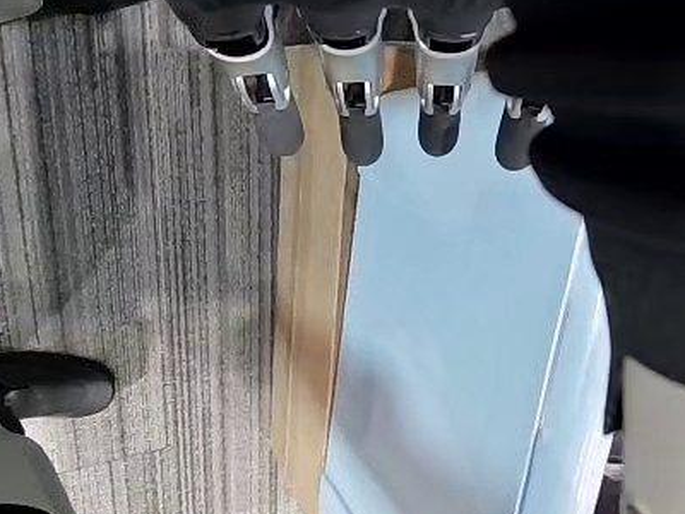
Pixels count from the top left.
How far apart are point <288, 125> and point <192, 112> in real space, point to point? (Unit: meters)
0.447 m
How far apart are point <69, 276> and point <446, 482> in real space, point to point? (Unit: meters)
0.459 m
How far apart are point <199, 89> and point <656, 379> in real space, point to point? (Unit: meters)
0.577 m
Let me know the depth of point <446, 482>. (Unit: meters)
0.295 m
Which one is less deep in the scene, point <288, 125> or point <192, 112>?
Point <288, 125>
